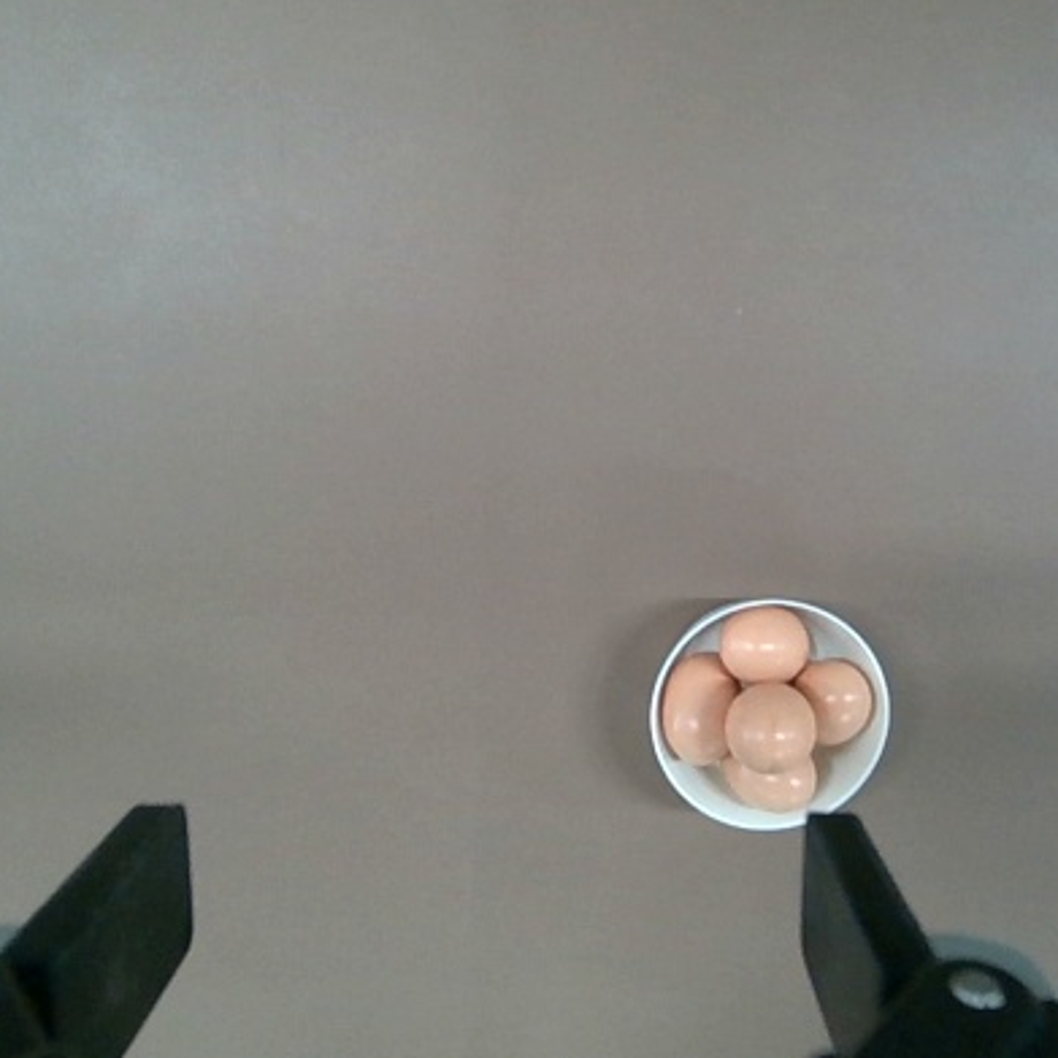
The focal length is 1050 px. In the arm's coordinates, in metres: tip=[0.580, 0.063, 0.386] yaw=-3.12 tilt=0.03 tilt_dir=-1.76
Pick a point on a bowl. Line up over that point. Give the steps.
Bowl: at (842, 767)
Going straight down, the gripper lands at: (542, 504)
Error right in the picture ≈ 0.149 m
Error up in the picture ≈ -0.131 m
Picture right, in the arm's axes = (cos(yaw), sin(yaw)) = (cos(-3.12), sin(-3.12)) = (-1.000, -0.022)
Picture up, in the arm's axes = (-sin(yaw), cos(yaw)) = (0.022, -1.000)
Move = error right · picture right + error up · picture up = 0.149 · (-1.000, -0.022) + (-0.131) · (0.022, -1.000) = (-0.152, 0.128) m
Target = tip + move = (0.580, 0.063) + (-0.152, 0.128) = (0.428, 0.191) m
Distance to move = √((-0.152)² + 0.128²) = 0.199 m
Lined up already (within 0.02 m)? 0.199 ≥ 0.02, so no
